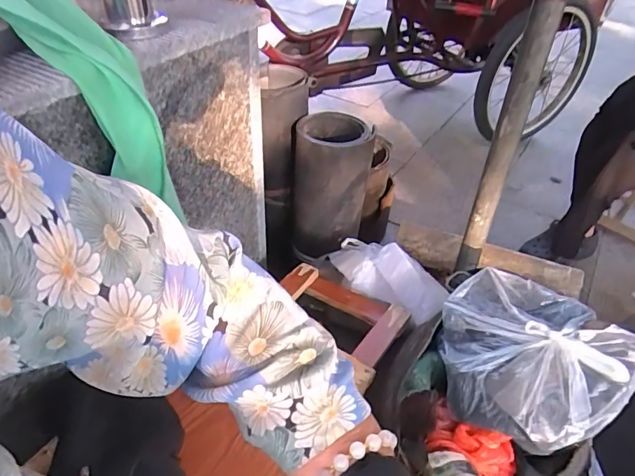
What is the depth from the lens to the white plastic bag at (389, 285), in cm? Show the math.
Opposite edges: (344, 240), (431, 318)
Real size across the view ~ 20.4 cm
Size in the image = sqrt((431 - 344)**2 + (318 - 240)**2) = 117 px
Focal length ~ 460 px
Distance from the camera = focal length * real size / size in the image = 460 * 20.4 / 117 = 80.2 cm
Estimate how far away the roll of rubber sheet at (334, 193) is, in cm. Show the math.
Opposite edges: (330, 111), (322, 256)
Real size across the view ~ 29.2 cm
Size in the image = sqrt((330 - 322)**2 + (256 - 111)**2) = 145 px
Distance from the camera = focal length * real size / size in the image = 460 * 29.2 / 145 = 92.6 cm
